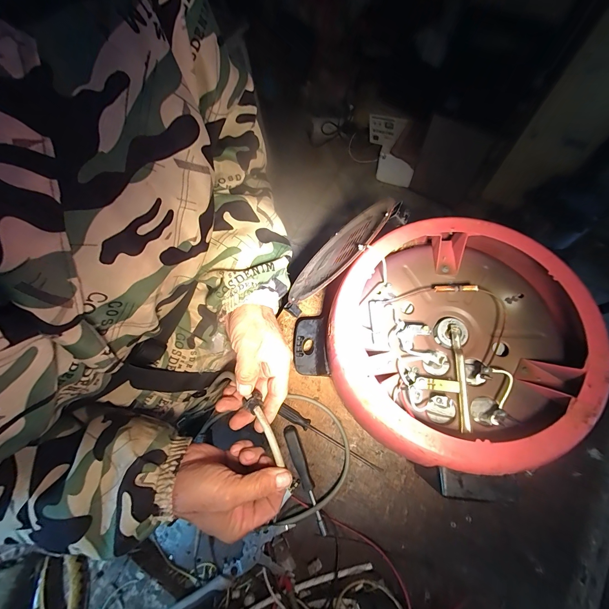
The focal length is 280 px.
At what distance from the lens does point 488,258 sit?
16.62 inches

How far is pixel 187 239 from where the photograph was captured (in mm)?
256

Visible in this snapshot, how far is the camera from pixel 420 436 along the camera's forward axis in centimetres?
30.7

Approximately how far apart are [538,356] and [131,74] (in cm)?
50.1

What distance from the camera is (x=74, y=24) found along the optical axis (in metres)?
0.16

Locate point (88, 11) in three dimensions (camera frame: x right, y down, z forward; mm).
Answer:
(-120, -164, 159)

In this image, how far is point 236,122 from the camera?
12.89 inches

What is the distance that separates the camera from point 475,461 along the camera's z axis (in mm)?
296

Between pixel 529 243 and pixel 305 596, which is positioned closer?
pixel 529 243

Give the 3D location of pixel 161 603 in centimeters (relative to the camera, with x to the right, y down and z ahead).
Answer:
(-20.8, 43.4, 42.7)

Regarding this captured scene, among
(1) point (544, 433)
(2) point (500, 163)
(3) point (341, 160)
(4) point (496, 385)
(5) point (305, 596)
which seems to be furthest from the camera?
(3) point (341, 160)

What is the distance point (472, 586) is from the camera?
412 mm

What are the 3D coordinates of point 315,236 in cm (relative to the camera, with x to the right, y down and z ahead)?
(6.7, -40.5, 164.9)

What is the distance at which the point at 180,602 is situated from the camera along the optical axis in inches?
16.33

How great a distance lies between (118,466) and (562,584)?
0.62 metres

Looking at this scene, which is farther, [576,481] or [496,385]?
[576,481]

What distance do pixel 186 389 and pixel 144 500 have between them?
0.457ft

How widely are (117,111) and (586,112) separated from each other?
1615 millimetres

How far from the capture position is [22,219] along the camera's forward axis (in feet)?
0.48

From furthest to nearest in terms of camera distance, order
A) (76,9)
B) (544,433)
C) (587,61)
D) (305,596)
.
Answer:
(587,61), (305,596), (544,433), (76,9)

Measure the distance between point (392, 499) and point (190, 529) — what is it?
13.18 inches

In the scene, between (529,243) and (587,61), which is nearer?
(529,243)

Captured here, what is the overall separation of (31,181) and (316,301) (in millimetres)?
482
